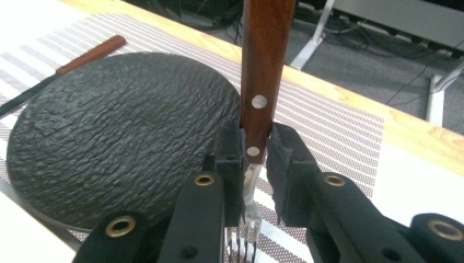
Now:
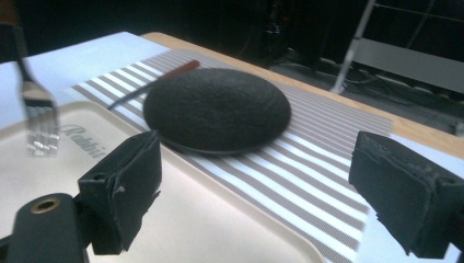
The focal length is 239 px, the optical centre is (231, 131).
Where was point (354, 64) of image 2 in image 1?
[334, 10]
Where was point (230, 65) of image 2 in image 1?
[172, 37]
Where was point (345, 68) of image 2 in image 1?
[324, 17]
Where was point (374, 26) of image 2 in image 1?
out of view
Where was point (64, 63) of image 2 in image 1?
out of view
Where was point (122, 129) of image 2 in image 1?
out of view
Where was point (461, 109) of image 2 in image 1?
[438, 58]
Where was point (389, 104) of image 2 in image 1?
[368, 56]
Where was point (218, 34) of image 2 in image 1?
out of view
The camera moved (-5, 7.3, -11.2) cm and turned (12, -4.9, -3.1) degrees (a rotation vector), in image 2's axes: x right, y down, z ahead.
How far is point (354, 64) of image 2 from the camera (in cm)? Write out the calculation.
Match in image 1: (334, 10)
Lens distortion: small
Corrected for the turn = (334, 10) rotated by (-12, 4.9, 3.1) degrees = (355, 70)
Parallax in y = 70 - 64 = 6 px, too small to triangulate
Depth by eye ≈ 193.9 cm
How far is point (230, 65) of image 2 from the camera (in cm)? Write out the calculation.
Match in image 1: (172, 37)
Lens distortion: small
Corrected for the turn = (172, 37) rotated by (-12, 4.9, 3.1) degrees = (200, 90)
Parallax in x = 200 - 230 = -30 px
Pixels from centre = 200 - 231 = -31 px
Depth = (focal length × move right - pixels from centre × move ahead) / parallax = (239 × (-5) - (-31) × (-11.2)) / (-30) = (-1195 - 347.2) / (-30) = -1542.2 / (-30) = 51.4 cm
